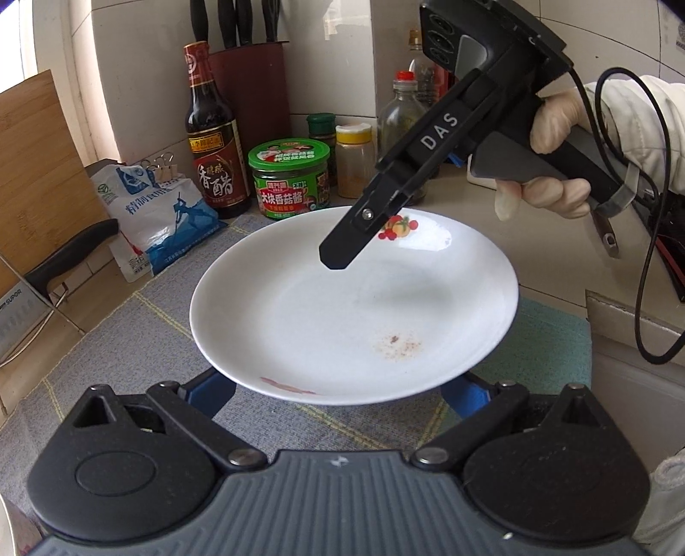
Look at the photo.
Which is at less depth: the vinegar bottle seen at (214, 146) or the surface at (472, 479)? surface at (472, 479)
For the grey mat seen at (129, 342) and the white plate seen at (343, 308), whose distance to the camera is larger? grey mat
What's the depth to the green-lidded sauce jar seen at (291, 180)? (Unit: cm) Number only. 35.4
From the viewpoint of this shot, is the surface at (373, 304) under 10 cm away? no
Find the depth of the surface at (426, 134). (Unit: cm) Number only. 11.9
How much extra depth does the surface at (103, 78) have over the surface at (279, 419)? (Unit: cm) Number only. 6.1
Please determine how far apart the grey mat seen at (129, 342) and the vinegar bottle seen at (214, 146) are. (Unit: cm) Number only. 24.8
